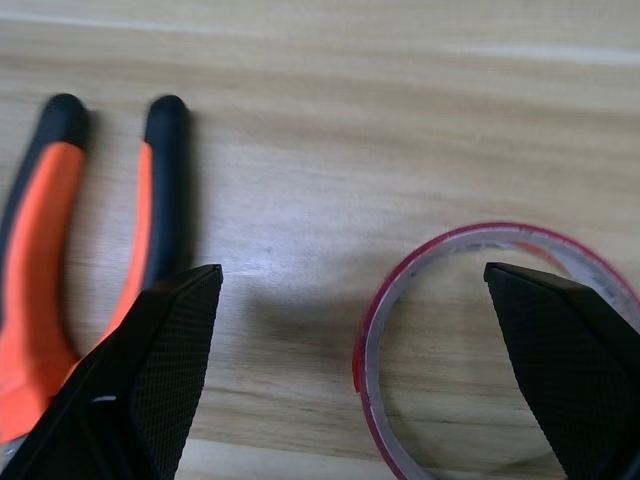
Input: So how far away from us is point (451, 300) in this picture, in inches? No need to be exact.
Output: 5 in.
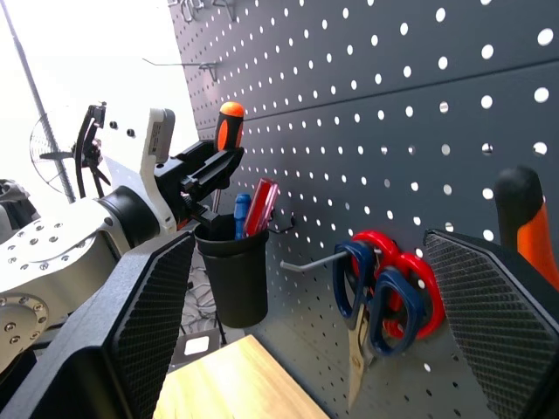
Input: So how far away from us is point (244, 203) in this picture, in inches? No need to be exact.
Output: 14 in.
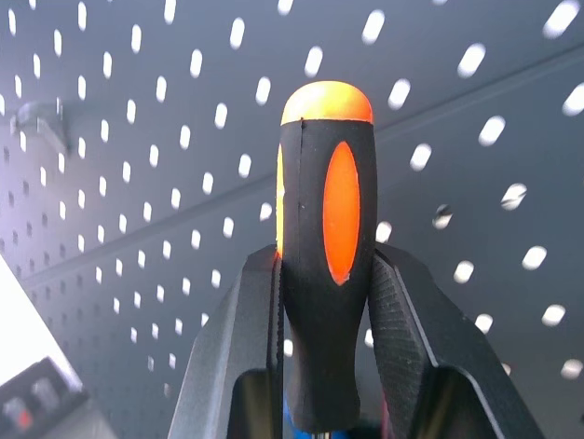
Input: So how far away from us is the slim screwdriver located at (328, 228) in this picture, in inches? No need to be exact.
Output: 3 in.
